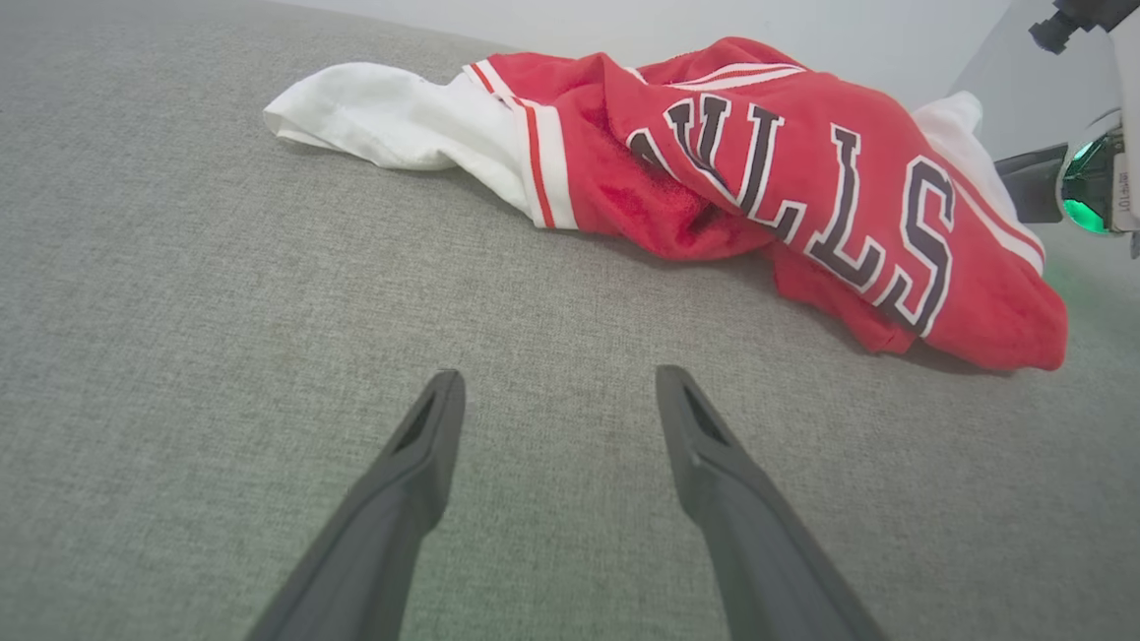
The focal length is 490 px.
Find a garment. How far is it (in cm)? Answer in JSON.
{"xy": [716, 154], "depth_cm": 17.5}
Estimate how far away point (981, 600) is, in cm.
14.9
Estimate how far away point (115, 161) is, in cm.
19.8
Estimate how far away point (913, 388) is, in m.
0.19
